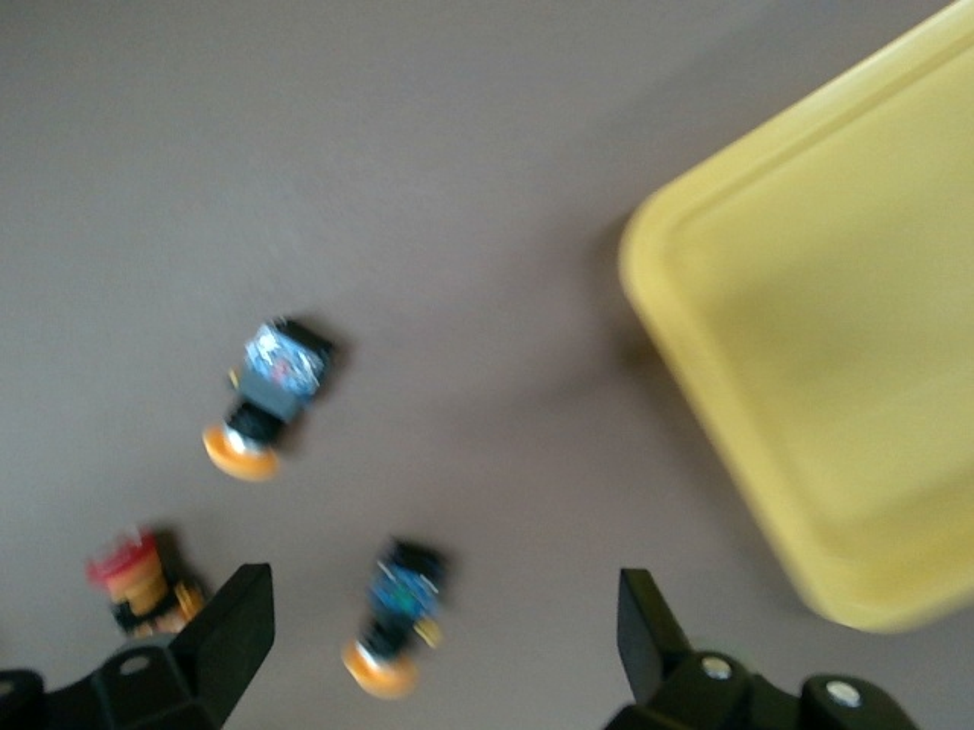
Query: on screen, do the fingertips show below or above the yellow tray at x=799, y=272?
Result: Below
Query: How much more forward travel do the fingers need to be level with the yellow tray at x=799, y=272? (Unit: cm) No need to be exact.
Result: Roughly 15 centimetres
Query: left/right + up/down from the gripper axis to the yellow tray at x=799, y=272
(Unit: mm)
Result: Right: 170 millimetres and up: 92 millimetres
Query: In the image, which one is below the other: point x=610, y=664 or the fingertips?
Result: Point x=610, y=664
